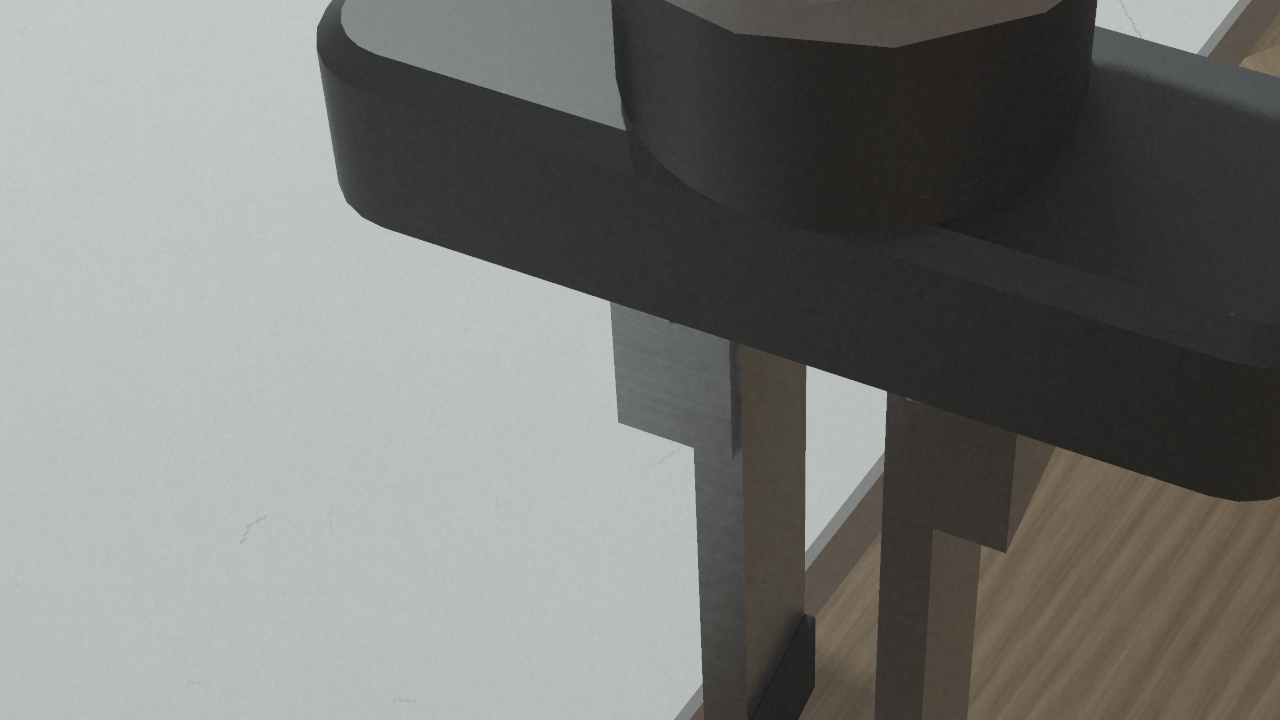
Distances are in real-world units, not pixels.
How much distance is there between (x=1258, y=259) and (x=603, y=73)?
84 mm

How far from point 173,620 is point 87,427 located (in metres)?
0.055

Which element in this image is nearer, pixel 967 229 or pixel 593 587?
pixel 967 229

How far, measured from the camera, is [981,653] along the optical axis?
1.649 meters

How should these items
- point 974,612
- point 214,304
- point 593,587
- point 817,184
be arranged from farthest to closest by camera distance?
1. point 214,304
2. point 593,587
3. point 974,612
4. point 817,184

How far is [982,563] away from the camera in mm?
1689

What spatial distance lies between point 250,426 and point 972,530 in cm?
27.6

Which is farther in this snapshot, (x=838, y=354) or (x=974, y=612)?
(x=974, y=612)

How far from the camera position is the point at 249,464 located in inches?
25.90

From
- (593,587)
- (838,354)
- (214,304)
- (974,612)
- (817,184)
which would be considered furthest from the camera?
(214,304)

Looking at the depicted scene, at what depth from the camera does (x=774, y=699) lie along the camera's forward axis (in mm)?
489

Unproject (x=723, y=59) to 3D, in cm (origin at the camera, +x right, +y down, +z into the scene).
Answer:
(0.9, -3.4, 34.8)

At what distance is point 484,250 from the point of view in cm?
40.4

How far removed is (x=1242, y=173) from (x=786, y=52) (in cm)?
6.4

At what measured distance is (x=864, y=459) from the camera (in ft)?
2.190

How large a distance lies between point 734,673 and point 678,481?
18.5 centimetres

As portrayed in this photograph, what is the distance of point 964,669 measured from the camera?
0.485 meters

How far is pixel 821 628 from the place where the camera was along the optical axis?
5.429ft

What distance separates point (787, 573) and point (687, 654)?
15.4 cm

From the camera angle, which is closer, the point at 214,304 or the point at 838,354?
the point at 838,354

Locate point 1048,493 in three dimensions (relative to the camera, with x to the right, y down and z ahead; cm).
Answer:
(22.7, 7.4, 172.3)

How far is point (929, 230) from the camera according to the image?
1.207 ft

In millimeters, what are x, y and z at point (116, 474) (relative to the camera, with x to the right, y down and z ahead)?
(-110, 24, 654)
